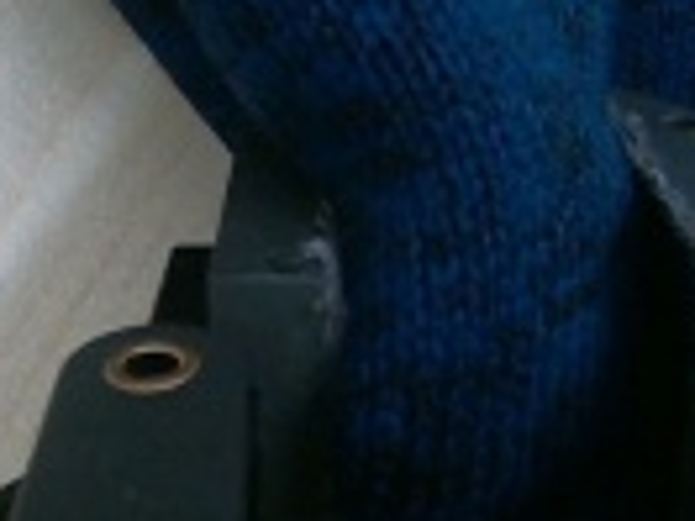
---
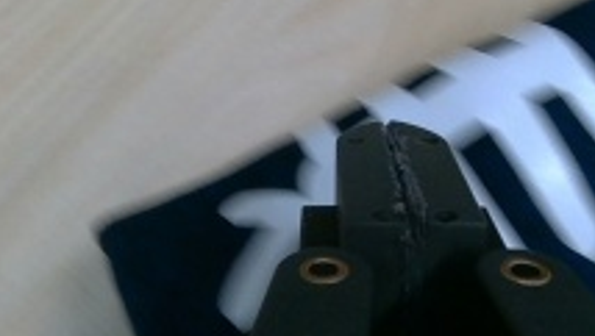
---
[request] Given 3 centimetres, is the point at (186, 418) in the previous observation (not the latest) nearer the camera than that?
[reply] Nope.
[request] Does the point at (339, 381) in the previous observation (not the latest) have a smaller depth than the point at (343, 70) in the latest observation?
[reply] Yep.
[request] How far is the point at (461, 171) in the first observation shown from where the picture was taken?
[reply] 7.8 centimetres.
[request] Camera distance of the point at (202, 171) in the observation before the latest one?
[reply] 11.7 centimetres.
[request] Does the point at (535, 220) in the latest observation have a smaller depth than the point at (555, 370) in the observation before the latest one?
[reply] Nope.
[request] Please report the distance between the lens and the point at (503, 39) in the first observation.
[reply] 7.9 centimetres.
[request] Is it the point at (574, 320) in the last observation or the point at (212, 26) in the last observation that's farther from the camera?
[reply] The point at (212, 26) in the last observation.
